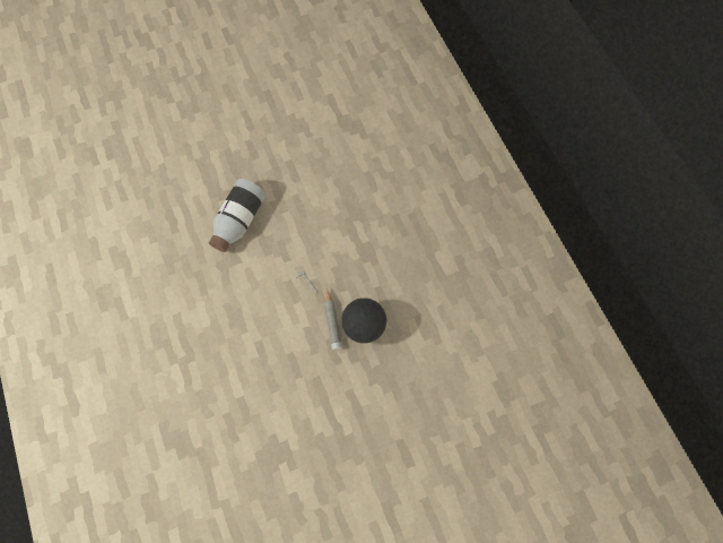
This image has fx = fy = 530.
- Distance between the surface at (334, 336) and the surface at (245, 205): 24.7 centimetres
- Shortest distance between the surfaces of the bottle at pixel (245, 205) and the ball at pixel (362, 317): 20.3 centimetres
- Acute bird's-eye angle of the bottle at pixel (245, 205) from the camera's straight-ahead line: 24°
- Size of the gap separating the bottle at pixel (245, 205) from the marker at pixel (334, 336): 15.6 centimetres
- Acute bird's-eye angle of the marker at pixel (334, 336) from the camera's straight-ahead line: 11°
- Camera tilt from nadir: 19°
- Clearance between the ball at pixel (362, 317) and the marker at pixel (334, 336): 1.2 centimetres
